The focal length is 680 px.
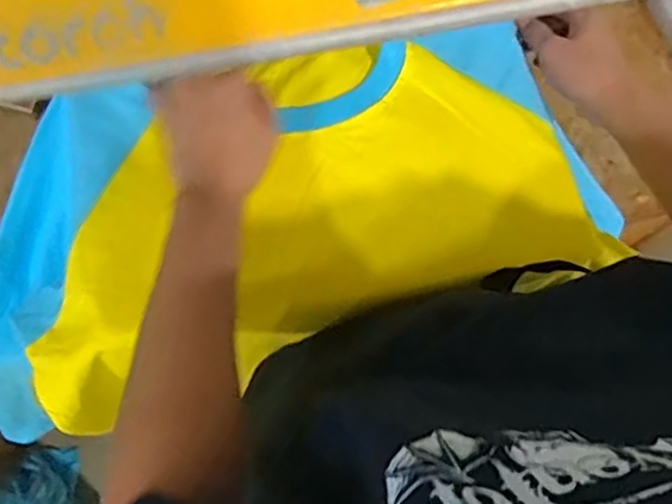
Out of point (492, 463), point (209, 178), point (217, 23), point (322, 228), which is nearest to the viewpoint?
point (492, 463)

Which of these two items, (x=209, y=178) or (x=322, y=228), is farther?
(x=322, y=228)

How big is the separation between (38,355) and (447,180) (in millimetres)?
341

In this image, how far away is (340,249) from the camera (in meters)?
0.515

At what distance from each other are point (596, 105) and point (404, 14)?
317 millimetres

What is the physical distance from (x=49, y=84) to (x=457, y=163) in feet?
1.153

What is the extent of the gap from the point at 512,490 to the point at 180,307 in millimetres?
239

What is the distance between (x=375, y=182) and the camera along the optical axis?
21.08 inches

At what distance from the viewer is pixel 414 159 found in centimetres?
54.7

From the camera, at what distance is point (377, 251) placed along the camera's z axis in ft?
1.705

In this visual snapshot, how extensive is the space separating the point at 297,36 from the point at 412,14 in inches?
1.97

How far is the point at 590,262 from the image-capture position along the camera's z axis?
54.6 centimetres

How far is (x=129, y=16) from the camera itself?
26.1 centimetres

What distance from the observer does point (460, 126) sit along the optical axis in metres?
0.564

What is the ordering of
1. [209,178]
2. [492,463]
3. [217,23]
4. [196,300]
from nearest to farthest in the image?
[492,463]
[217,23]
[196,300]
[209,178]

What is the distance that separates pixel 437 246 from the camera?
0.529m

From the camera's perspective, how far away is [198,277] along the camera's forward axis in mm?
411

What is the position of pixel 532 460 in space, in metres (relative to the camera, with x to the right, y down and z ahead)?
(0.059, 0.063, 0.215)

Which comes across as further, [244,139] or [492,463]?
[244,139]

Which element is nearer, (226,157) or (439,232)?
(226,157)

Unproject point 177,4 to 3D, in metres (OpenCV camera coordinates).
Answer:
(-0.063, -0.098, 0.263)

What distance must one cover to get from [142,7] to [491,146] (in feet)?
1.163

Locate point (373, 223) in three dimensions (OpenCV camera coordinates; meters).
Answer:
(0.027, -0.021, 0.523)
